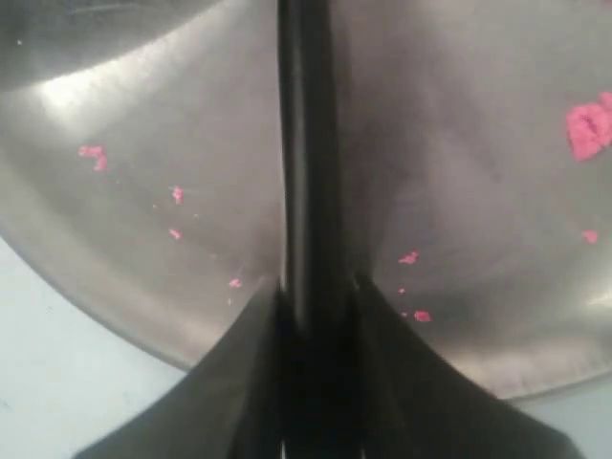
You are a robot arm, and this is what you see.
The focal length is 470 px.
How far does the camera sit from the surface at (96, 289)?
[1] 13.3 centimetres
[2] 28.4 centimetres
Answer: [1]
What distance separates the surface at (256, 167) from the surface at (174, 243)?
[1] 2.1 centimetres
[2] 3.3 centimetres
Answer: [2]
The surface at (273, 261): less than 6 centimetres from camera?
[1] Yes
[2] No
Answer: [2]
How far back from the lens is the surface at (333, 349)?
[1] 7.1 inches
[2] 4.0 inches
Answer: [2]
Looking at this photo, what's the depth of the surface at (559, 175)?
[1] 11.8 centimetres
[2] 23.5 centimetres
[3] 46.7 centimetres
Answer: [1]
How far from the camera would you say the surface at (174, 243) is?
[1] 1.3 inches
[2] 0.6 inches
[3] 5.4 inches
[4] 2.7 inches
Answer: [3]
